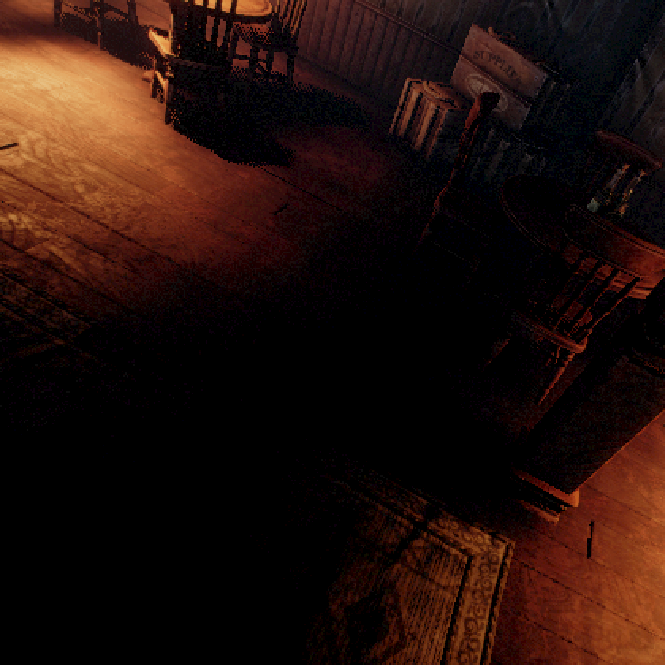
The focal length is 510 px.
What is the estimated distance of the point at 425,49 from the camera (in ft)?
20.7

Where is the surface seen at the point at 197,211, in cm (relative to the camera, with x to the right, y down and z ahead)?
(-89, -80, 374)

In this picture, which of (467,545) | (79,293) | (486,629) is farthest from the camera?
(79,293)

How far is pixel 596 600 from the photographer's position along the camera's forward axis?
2.19 meters

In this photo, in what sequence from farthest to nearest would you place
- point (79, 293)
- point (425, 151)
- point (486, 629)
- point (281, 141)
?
1. point (425, 151)
2. point (281, 141)
3. point (79, 293)
4. point (486, 629)

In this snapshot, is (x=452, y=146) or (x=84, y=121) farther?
(x=452, y=146)

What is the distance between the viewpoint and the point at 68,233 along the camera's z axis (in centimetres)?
320

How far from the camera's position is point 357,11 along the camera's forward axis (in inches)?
255

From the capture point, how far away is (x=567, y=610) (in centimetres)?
213

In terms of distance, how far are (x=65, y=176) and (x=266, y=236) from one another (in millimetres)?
1272

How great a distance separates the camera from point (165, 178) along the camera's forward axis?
3937 mm

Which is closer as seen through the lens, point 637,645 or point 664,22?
point 637,645

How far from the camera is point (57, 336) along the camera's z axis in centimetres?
258

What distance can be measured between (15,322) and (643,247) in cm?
302

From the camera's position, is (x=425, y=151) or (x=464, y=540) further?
(x=425, y=151)

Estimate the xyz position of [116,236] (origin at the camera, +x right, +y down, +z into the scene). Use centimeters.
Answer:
(-125, -54, 330)

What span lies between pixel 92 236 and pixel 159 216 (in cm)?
47

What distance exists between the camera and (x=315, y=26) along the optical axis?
22.2 feet

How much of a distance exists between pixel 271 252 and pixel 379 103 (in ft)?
12.9

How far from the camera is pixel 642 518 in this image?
265 centimetres

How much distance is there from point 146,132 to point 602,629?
454 cm

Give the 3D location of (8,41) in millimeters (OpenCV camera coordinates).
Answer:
(-2559, -2313, 4790)

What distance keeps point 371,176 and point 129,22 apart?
3.13m
